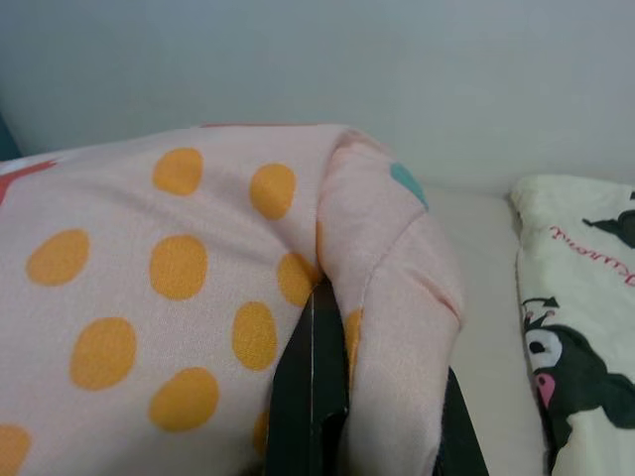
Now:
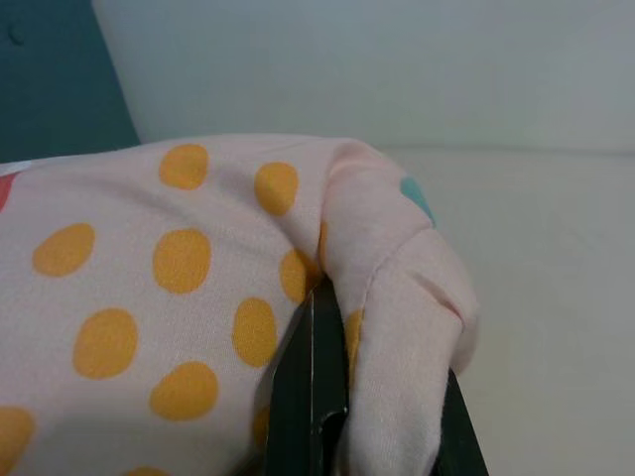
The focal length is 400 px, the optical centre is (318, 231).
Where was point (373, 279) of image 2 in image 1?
moved
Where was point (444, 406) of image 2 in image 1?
on the gripper
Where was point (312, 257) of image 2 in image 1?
moved
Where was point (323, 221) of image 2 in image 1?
moved
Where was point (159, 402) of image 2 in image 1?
moved
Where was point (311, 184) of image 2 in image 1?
moved
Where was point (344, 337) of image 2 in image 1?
on the gripper
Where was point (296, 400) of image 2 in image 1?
on the gripper
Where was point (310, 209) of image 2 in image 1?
moved
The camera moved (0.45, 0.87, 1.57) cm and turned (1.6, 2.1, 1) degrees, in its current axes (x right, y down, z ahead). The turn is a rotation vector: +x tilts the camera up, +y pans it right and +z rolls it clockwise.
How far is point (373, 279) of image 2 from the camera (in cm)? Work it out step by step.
In image 1: it moved, so can't triangulate
Depth by eye ≈ 7.7 cm
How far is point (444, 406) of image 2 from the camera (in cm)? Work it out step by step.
In image 1: it moves with the camera, so can't triangulate
Depth by eye ≈ 6.3 cm
